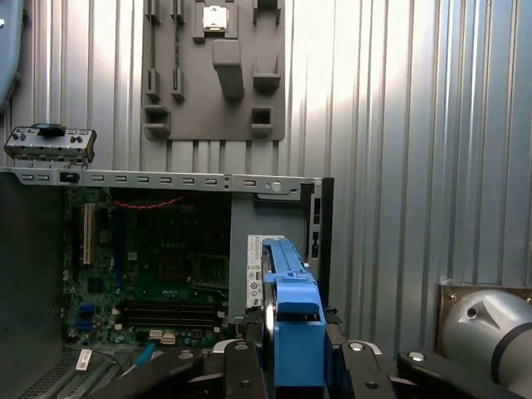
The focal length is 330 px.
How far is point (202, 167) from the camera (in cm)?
49.0
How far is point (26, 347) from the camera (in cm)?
39.0
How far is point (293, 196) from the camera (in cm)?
32.3
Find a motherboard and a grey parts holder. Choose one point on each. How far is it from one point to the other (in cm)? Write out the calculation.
Motherboard: pixel (146, 269), depth: about 47.4 cm
Grey parts holder: pixel (238, 74), depth: about 38.7 cm
Offset in the image plane: about 28.5 cm
Depth offset = 47.4 - 38.7 = 8.7 cm
Distance = sqrt(offset in the image plane^2 + depth offset^2) = sqrt(28.5^2 + 8.7^2) = 29.8 cm
